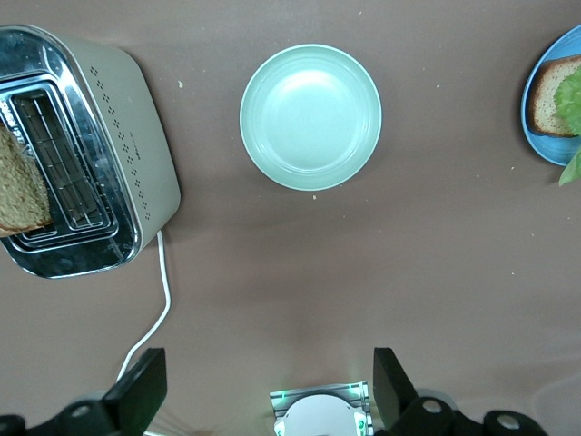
how much to move the arm left or right and up or down so it lines up with the toaster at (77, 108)
(in centimeters)
Answer: left by 19.4, up by 15.4
I need to line up with the mint-green plate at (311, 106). How far sideways in centimeters?
Answer: right by 3.6
How far forward, along the gripper's axis, is the toaster from the tips of the jaws in centimeters?
Answer: 17.9
